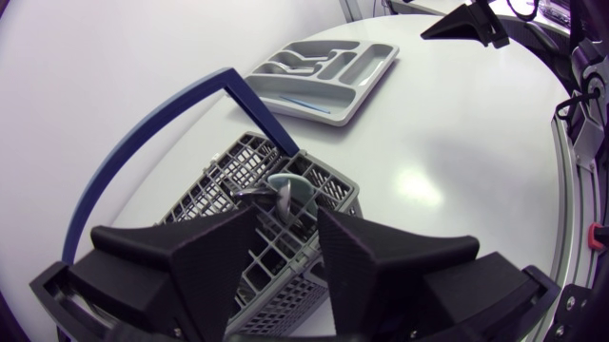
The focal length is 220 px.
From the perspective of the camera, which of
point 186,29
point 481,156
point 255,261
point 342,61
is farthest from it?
point 186,29

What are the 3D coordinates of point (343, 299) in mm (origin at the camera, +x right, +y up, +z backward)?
(17, -52, -64)

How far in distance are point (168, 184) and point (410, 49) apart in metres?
0.69

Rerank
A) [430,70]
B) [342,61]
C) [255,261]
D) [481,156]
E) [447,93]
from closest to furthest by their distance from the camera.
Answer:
[255,261] → [481,156] → [447,93] → [430,70] → [342,61]

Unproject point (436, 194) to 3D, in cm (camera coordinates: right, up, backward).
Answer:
(16.6, -4.7, -21.3)

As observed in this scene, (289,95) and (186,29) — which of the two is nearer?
(289,95)

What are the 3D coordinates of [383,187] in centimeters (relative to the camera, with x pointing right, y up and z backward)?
(11.0, -4.1, -25.1)

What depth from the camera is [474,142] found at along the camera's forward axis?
22.5 cm

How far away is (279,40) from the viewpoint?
2.658ft

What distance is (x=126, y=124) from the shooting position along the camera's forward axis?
1.618 feet

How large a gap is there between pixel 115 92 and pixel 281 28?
680 mm

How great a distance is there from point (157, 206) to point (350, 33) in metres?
0.78

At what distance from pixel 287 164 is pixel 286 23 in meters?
0.86

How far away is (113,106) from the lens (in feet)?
1.47

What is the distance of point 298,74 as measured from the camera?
1.697ft

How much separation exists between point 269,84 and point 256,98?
0.41 metres

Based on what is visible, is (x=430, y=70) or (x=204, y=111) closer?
(x=430, y=70)

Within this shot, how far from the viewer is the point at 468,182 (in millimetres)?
199

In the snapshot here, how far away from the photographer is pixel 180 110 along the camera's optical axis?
0.11 metres

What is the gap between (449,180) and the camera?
8.46 inches

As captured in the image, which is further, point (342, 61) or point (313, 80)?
point (342, 61)

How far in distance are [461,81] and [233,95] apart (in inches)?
16.19

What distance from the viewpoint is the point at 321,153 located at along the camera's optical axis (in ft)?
1.10
